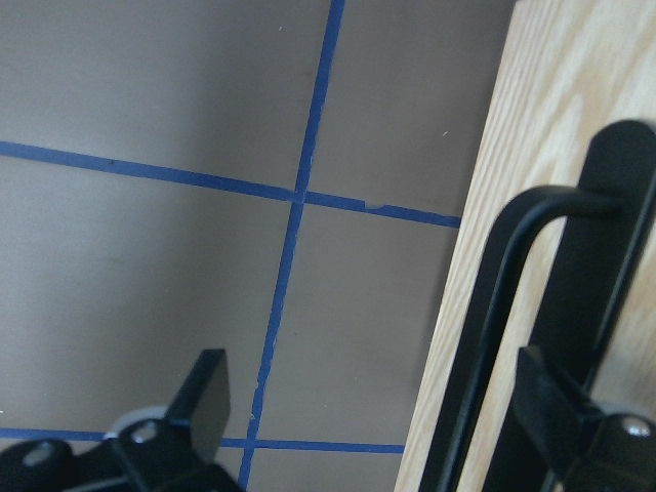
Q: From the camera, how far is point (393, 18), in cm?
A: around 34.9cm
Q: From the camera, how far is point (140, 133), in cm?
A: around 34.3cm
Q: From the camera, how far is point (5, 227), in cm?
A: around 34.6cm
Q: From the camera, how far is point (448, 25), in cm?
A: around 35.8cm
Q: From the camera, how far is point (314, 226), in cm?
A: around 38.8cm
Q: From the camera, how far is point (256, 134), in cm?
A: around 35.8cm
